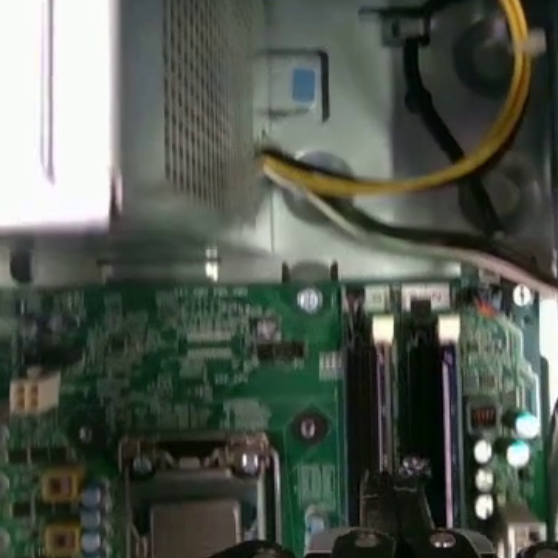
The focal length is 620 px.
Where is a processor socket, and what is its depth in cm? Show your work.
Position in the image: (203, 496)
Edges: (127, 513), (279, 502)
Size in pixels = sqrt((279 - 127)^2 + (513 - 502)^2) = 152 px
Real size ≈ 5.0 cm
Distance from the camera = focal length * real size / size in pixels = 620 * 5.0 / 152 = 20.4 cm
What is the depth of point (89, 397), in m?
0.21
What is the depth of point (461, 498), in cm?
19.8
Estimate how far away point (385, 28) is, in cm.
22.5
